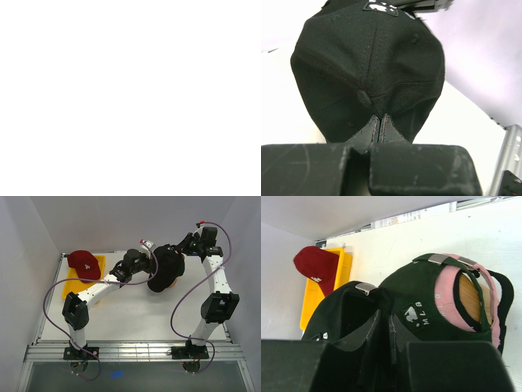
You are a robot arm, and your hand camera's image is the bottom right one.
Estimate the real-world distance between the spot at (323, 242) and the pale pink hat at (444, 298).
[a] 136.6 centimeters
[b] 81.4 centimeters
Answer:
[b]
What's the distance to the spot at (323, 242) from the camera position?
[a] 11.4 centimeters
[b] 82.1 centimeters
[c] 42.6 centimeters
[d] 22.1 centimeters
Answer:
[b]
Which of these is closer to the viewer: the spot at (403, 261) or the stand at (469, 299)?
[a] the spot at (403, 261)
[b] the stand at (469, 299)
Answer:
[b]
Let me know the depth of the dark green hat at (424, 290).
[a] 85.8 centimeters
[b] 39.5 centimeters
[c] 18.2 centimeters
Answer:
[c]
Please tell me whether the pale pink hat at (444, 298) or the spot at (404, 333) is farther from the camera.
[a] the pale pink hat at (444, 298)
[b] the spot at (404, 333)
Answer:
[a]
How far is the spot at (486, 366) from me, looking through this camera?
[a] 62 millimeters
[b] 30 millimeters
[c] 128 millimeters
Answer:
[b]
